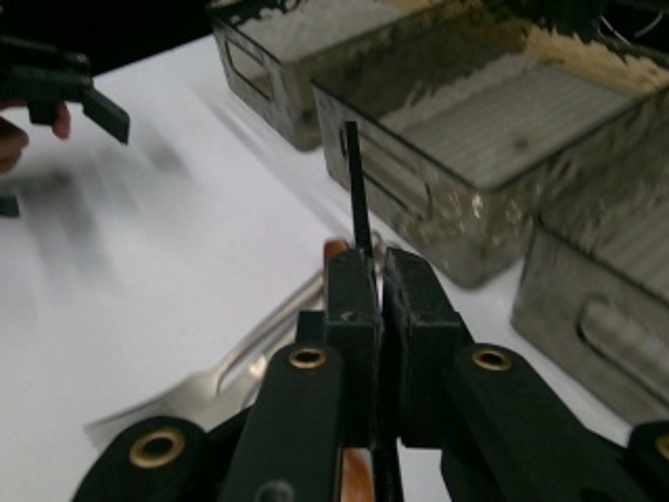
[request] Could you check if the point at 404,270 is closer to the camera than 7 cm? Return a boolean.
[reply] false
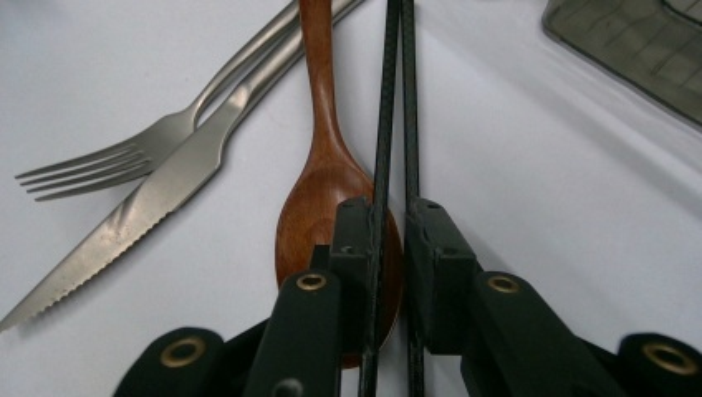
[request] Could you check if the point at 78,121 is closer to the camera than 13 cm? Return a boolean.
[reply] false
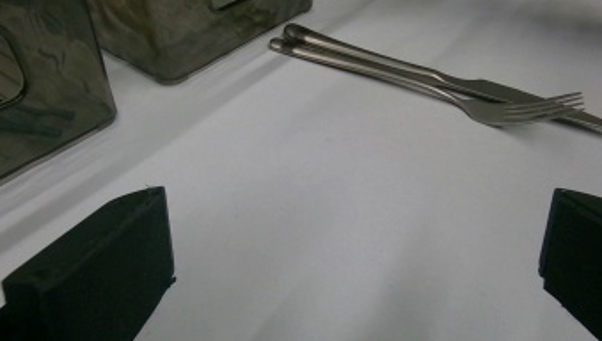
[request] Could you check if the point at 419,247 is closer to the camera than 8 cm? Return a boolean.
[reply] false
